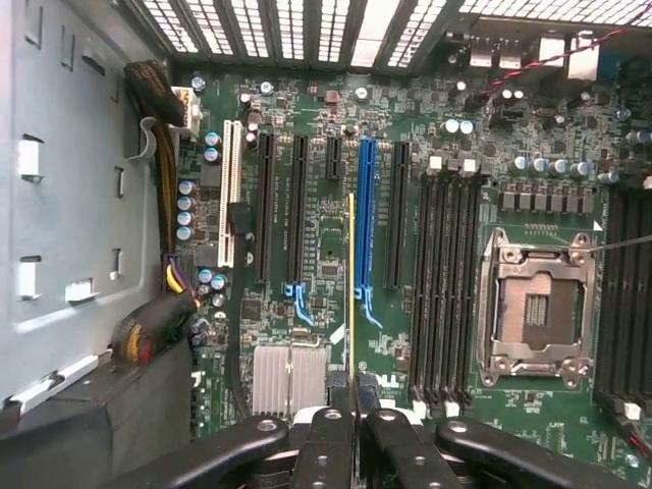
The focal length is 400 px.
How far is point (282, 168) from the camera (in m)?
0.25
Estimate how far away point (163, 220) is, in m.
0.24
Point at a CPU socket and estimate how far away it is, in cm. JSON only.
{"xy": [537, 289], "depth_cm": 25.6}
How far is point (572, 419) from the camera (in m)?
0.26
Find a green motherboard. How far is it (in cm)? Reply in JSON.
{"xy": [544, 209], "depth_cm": 25.1}
